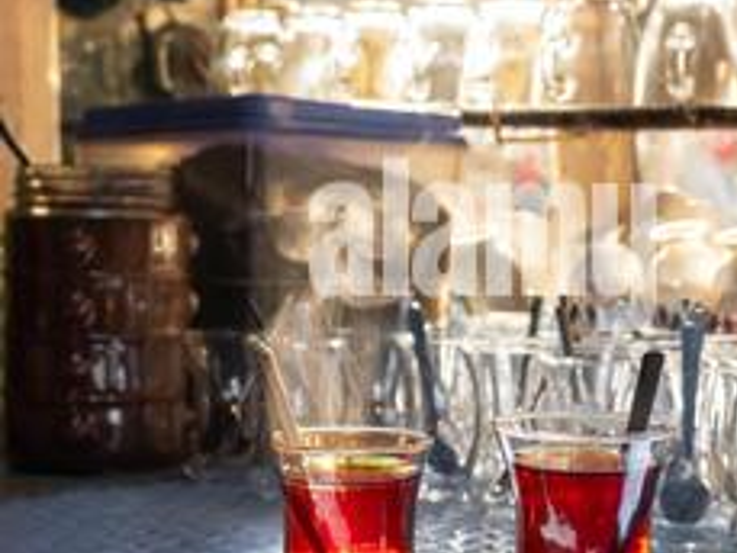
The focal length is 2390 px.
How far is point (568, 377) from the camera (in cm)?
122.6
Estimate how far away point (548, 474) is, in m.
0.925
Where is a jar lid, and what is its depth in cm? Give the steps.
Location: (94, 191)
Opposite edges: (17, 188), (172, 191)
Span in pixels = sqrt((172 - 17)^2 + (191 - 188)^2) = 155 px
Physical span ≈ 8.9 cm
Depth = focal length * physical span / span in pixels = 2390 * 8.9 / 155 = 137.2 cm
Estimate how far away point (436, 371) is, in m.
1.281
